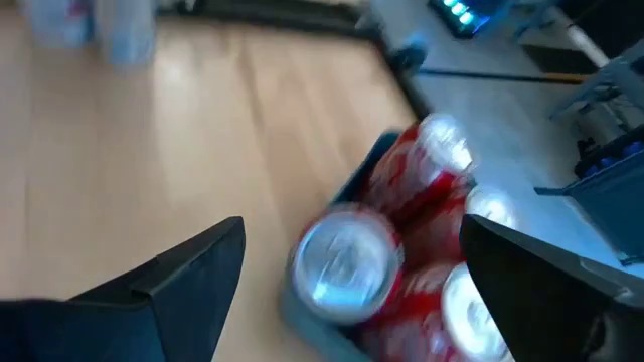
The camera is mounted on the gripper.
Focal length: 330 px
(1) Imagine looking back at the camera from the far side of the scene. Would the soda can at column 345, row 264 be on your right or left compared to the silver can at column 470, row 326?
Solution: right
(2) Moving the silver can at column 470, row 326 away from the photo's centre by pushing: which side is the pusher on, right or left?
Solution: left
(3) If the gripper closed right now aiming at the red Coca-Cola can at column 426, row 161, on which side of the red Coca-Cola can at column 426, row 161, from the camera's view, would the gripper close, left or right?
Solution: left
